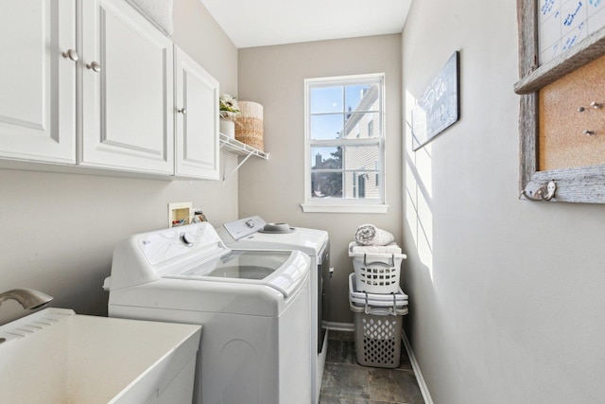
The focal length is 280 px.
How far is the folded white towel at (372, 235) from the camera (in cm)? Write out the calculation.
Endpoints: (354, 235), (393, 235)
True size: about 33.4 cm
Size in pixels = 393 - 354 = 39 px
Distance = focal length * true size / size in pixels = 280 * 33.4 / 39 = 239.8 cm
